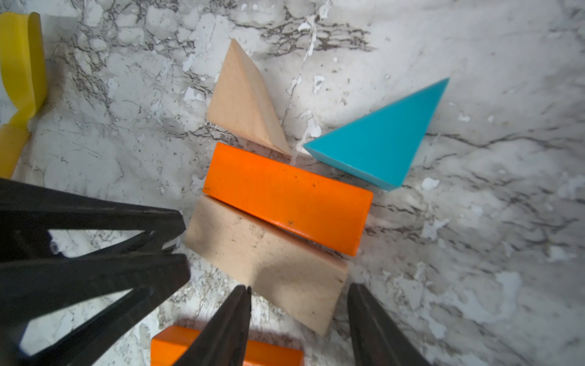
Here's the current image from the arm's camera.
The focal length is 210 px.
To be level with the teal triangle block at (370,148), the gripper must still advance 1 centimetre.
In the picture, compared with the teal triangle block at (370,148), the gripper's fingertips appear lower.
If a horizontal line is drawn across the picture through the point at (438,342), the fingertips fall above it.
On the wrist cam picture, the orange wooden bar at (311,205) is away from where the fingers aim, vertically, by 4 centimetres up.
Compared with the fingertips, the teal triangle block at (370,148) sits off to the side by 3 centimetres to the right.
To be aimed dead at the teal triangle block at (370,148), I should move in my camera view up.
